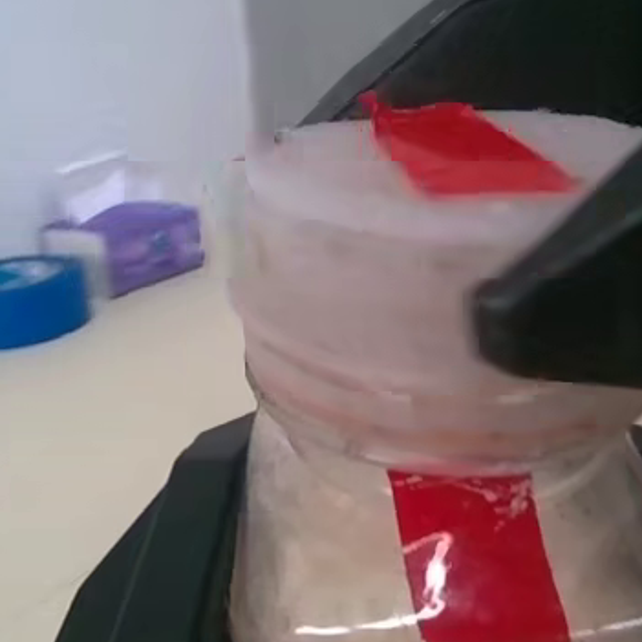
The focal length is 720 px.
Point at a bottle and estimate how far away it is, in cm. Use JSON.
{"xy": [469, 602], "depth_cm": 5.7}
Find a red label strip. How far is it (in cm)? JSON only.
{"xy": [494, 630], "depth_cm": 5.6}
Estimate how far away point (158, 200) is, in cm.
72.3
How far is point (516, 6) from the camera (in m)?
0.08
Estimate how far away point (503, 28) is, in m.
0.08
